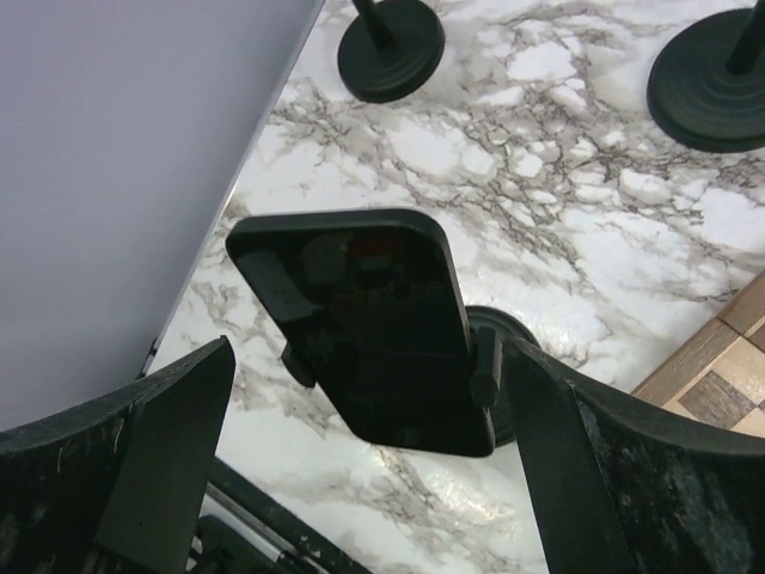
Prompt: Suppose a robot must pull the chessboard seen at (x=710, y=383), not push it, so it lines up with the image centre. Which side of the chessboard seen at (x=710, y=383) should the gripper hold, left or right?
A) left
B) right
Response: A)

Prompt: If this photo were rotated 90 degrees counterclockwise, would the chessboard seen at (x=710, y=383) end up nearer the bottom or top?
A) top
B) bottom
Response: A)

